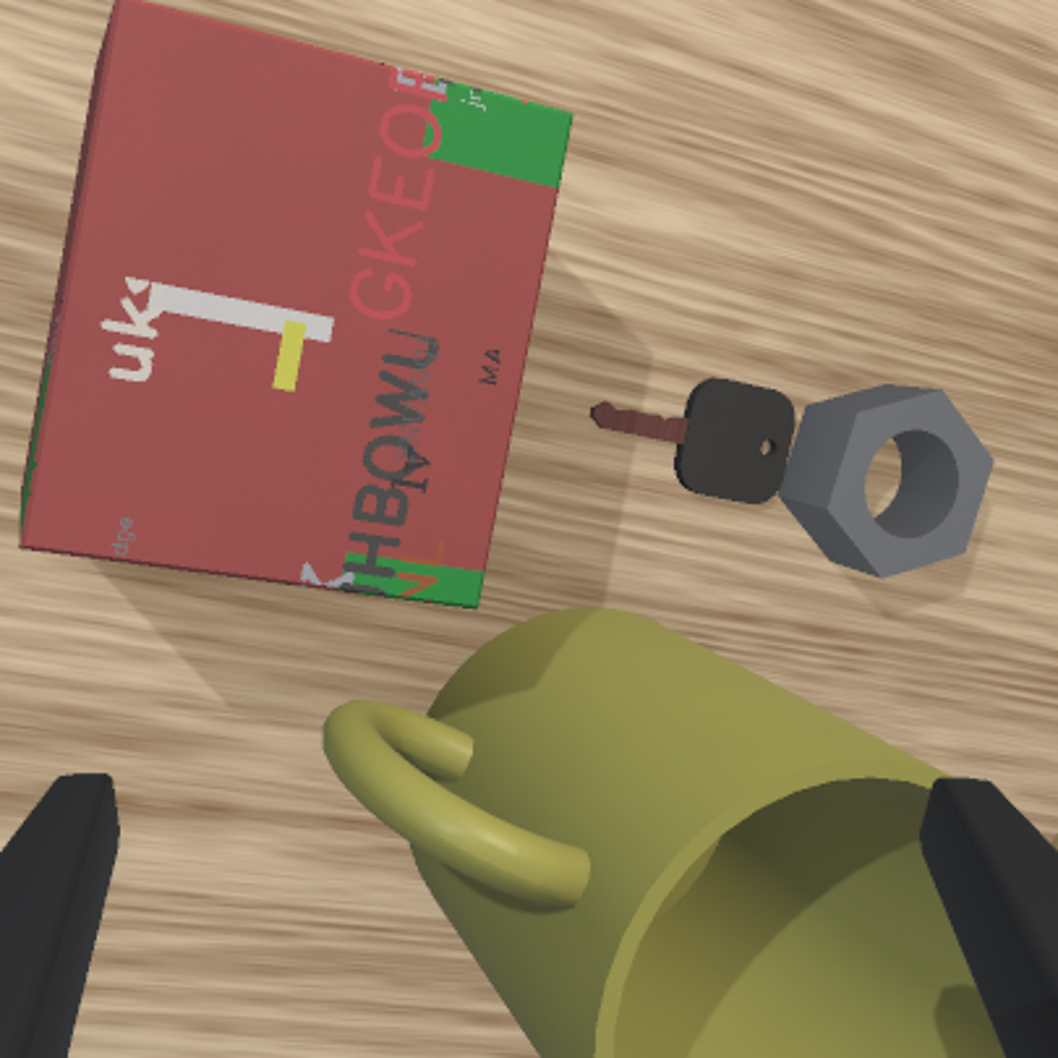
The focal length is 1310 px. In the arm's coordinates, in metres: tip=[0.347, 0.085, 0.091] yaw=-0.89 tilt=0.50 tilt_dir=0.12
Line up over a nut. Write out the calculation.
Nut: at (920, 497)
Going straight down, the gripper lands at: (305, 581)
Offset right in the image ≈ 0.158 m
Offset up in the image ≈ 0.000 m
Image right, in the arm's axes = (cos(yaw), sin(yaw)) = (cos(-0.89), sin(-0.89)) = (0.629, -0.777)
Image up, in the arm's axes = (-sin(yaw), cos(yaw)) = (0.777, 0.629)
Move = offset right · image right + offset up · image up = 0.158 · (0.629, -0.777) + 0.000 · (0.777, 0.629) = (0.099, -0.123) m
Goal = tip + move = (0.347, 0.085) + (0.099, -0.123) = (0.446, -0.038) m
Length of the move = √(0.099² + (-0.123)²) = 0.158 m
Already lined up (within 0.02 m)? 0.158 ≥ 0.02, so no
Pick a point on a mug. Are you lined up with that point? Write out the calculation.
Mug: at (630, 811)
Going straight down, the gripper lands at: (305, 581)
Offset right in the image ≈ 0.049 m
Offset up in the image ≈ -0.035 m
Image right, in the arm's axes = (cos(yaw), sin(yaw)) = (cos(-0.89), sin(-0.89)) = (0.629, -0.777)
Image up, in the arm's axes = (-sin(yaw), cos(yaw)) = (0.777, 0.629)
Move = offset right · image right + offset up · image up = 0.049 · (0.629, -0.777) + (-0.035) · (0.777, 0.629) = (0.004, -0.060) m
Goal = tip + move = (0.347, 0.085) + (0.004, -0.060) = (0.351, 0.025) m
Length of the move = √(0.004² + (-0.060)²) = 0.060 m
Lined up (within 0.02 m)? 0.060 ≥ 0.02, so no
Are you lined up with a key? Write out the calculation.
Key: at (719, 437)
Going straight down, the gripper lands at: (305, 581)
Offset right in the image ≈ 0.108 m
Offset up in the image ≈ 0.014 m
Image right, in the arm's axes = (cos(yaw), sin(yaw)) = (cos(-0.89), sin(-0.89)) = (0.629, -0.777)
Image up, in the arm's axes = (-sin(yaw), cos(yaw)) = (0.777, 0.629)
Move = offset right · image right + offset up · image up = 0.108 · (0.629, -0.777) + 0.014 · (0.777, 0.629) = (0.079, -0.075) m
Goal = tip + move = (0.347, 0.085) + (0.079, -0.075) = (0.426, 0.010) m
Length of the move = √(0.079² + (-0.075)²) = 0.109 m
Lined up (within 0.02 m)? 0.109 ≥ 0.02, so no
